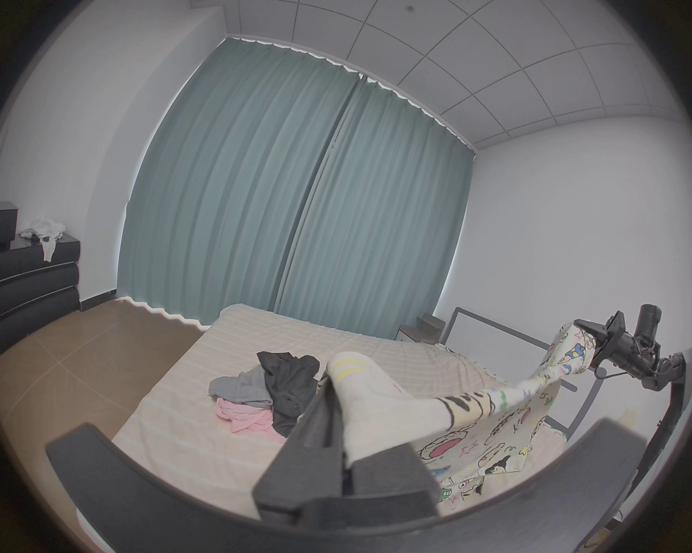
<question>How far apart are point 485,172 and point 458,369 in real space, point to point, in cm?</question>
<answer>Roughly 220.4cm.</answer>
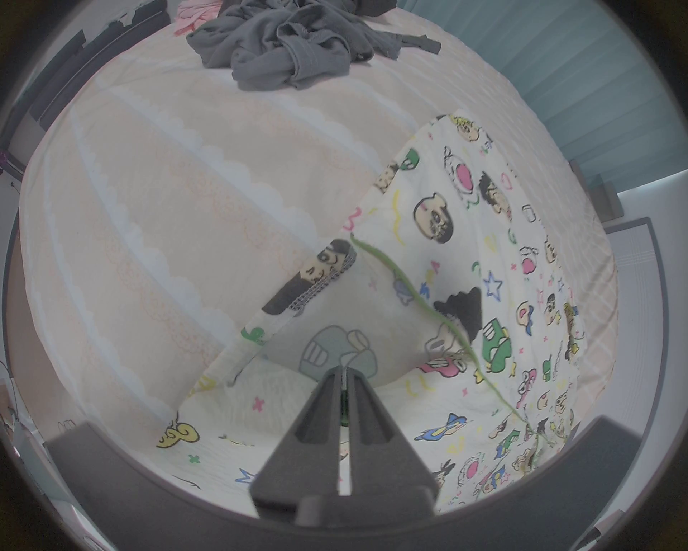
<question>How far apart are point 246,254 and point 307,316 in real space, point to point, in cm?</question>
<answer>Roughly 5.0cm.</answer>
